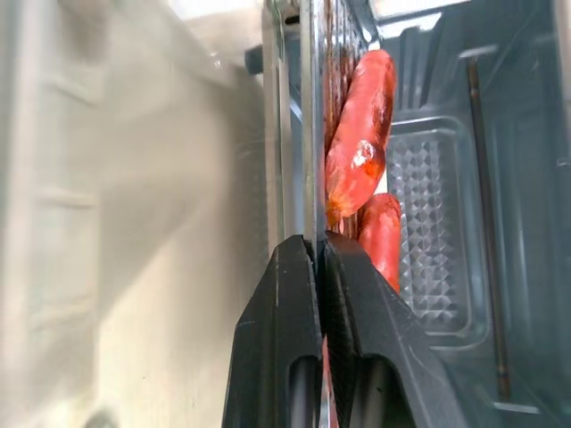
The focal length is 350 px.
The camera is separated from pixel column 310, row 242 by 3.5 in.
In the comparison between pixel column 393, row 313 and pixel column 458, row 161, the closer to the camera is pixel column 393, row 313.
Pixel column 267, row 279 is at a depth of 3.0 in.
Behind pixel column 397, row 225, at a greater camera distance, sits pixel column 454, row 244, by 5.6 in.
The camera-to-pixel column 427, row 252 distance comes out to 11.8 in.
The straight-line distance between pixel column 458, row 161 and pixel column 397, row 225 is 6.8 in.
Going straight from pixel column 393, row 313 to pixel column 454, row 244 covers 10.1 in.
